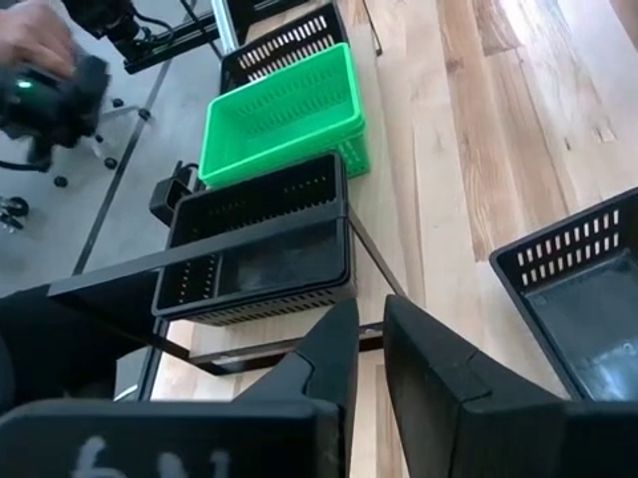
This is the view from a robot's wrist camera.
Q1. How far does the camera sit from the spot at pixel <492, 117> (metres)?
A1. Roughly 0.430 metres from the viewpoint.

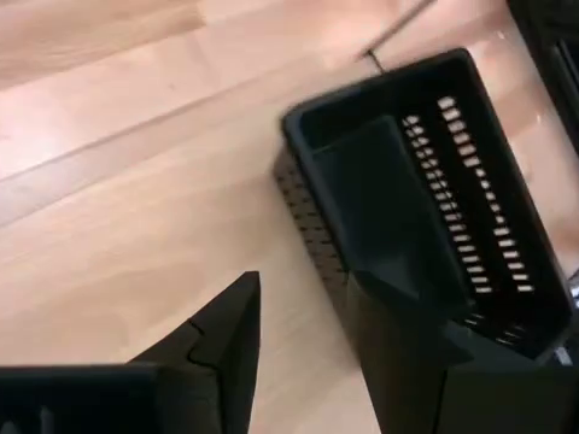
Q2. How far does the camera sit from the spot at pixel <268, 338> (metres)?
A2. Roughly 0.199 metres from the viewpoint.

